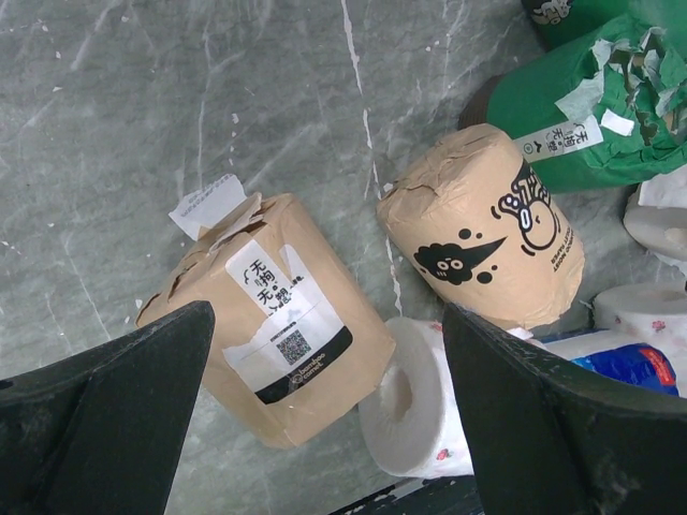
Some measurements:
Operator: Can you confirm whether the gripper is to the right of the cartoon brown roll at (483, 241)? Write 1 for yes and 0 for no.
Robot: 0
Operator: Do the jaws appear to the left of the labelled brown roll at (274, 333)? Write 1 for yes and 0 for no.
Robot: 0
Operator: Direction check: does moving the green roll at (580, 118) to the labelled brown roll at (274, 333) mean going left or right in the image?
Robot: Left.
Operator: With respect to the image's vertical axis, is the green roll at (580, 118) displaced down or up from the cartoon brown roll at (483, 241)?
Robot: Up.
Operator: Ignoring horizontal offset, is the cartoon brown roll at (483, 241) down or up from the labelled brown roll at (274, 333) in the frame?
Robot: Up.
